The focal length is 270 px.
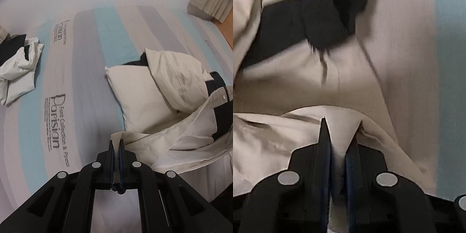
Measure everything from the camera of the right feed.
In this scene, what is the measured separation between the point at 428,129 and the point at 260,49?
0.687ft

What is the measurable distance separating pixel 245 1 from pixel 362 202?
0.274 meters

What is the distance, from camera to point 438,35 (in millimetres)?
276

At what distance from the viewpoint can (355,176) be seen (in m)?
0.093

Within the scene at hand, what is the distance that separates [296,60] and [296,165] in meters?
0.201

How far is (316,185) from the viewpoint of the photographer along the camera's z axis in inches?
3.41

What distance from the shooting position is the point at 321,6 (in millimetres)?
252

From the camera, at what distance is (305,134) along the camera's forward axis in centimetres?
12.5

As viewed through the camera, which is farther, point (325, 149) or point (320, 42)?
point (320, 42)

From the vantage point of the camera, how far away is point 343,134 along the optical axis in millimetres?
111

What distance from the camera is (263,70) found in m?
0.288

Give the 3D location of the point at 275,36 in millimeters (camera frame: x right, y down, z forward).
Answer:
(-81, -87, 276)

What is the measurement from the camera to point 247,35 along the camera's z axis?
28.0cm

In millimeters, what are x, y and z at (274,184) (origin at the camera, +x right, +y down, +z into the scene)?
(-23, 22, 82)

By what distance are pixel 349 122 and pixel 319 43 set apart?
169 mm

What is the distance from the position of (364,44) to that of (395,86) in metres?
0.059

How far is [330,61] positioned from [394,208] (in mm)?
224

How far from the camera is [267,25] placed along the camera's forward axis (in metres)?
0.276

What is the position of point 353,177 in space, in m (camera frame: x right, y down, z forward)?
(0.002, 0.021, 0.092)

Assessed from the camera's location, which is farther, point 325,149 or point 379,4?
point 379,4
